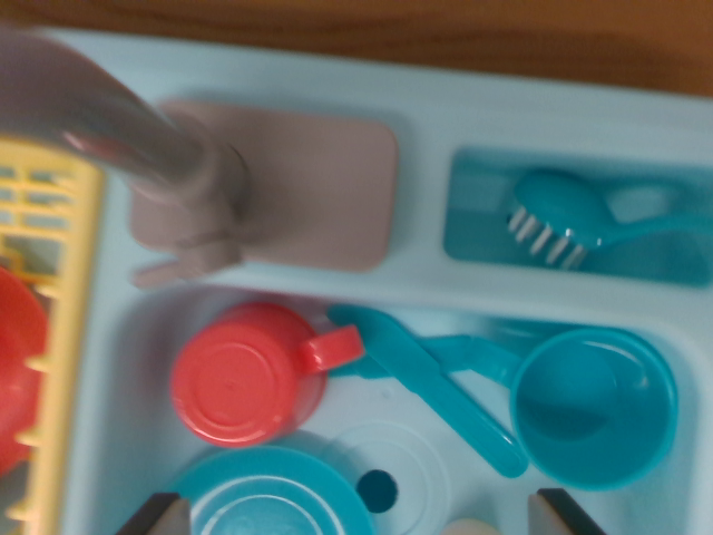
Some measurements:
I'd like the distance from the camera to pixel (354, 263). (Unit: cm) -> 21.7
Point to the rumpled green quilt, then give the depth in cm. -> can't see any rumpled green quilt
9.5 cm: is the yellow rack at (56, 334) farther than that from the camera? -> yes
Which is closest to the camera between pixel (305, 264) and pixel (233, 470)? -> pixel (305, 264)
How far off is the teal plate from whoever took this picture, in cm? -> 28.6
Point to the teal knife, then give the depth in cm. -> (429, 385), 28.4 cm
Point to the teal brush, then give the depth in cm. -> (563, 217), 23.8 cm
